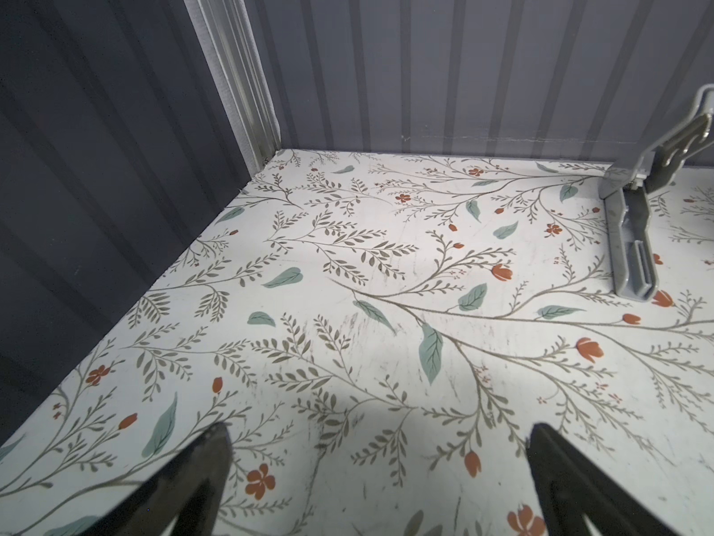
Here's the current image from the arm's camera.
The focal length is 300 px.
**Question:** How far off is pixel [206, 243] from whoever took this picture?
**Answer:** 29.6 cm

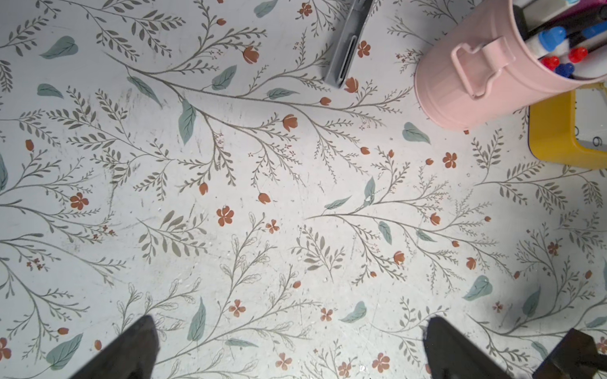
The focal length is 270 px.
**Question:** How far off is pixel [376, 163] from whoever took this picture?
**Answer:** 27.6 cm

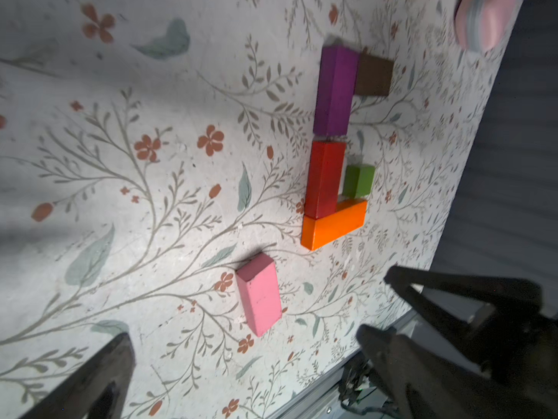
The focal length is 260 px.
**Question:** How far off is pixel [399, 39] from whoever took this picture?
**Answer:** 25.3 cm

